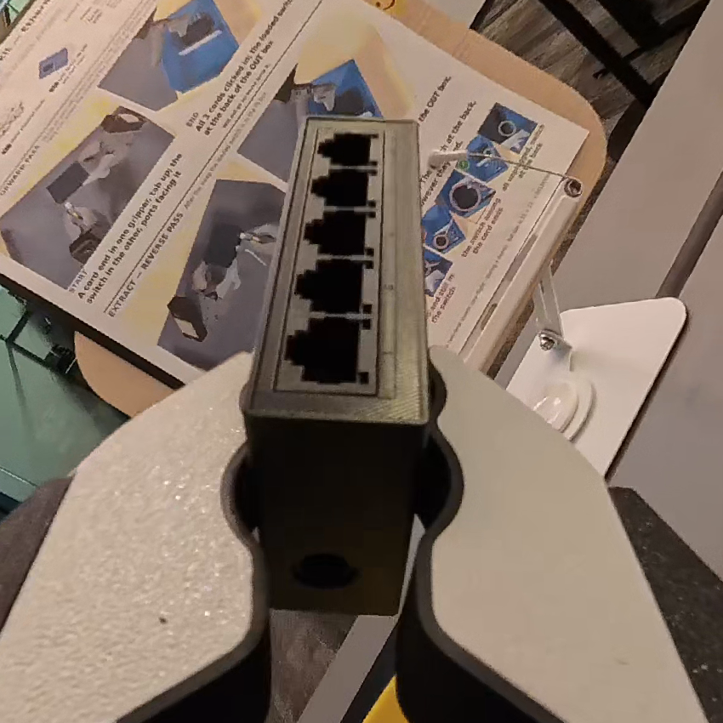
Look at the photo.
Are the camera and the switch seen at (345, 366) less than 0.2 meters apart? yes
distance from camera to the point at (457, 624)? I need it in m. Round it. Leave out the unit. 0.07
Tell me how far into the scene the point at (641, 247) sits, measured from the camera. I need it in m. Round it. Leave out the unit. 0.61
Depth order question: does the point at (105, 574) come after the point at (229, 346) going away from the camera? no
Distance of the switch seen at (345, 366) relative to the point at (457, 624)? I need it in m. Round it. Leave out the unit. 0.04
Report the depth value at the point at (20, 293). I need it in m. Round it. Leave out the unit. 0.43
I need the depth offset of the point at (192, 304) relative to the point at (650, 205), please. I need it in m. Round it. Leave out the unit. -0.21
